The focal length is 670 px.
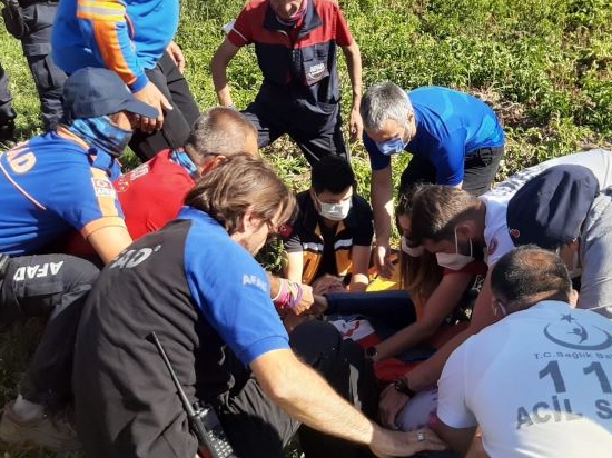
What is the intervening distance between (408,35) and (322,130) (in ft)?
16.4

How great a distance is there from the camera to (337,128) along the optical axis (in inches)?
203

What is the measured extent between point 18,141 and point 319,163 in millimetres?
3475

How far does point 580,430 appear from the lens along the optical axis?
5.64ft

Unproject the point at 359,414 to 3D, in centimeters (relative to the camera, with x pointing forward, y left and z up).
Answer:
(234, -19, -66)

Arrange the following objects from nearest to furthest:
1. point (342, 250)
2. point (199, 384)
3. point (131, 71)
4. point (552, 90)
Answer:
point (199, 384)
point (131, 71)
point (342, 250)
point (552, 90)

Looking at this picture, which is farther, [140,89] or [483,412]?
[140,89]

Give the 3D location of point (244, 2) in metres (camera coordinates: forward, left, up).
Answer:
(12.24, 1.08, 4.02)

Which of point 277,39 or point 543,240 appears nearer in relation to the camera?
point 543,240

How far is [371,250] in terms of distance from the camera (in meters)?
4.49

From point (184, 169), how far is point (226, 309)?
151 cm

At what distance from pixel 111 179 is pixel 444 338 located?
6.19 feet

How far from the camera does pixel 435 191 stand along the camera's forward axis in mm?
3252

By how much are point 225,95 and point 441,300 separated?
2.77 m

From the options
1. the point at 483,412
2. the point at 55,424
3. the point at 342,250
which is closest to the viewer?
the point at 483,412

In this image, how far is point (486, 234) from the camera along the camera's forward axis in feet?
10.0

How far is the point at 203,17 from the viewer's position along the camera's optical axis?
11.9 metres

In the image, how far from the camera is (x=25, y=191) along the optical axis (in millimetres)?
3208

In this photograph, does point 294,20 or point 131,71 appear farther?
point 294,20

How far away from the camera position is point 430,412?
8.75ft

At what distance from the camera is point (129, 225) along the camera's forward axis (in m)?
3.46

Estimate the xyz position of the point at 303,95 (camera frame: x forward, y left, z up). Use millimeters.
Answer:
(4893, 15, 965)

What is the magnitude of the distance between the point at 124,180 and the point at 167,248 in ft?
4.67
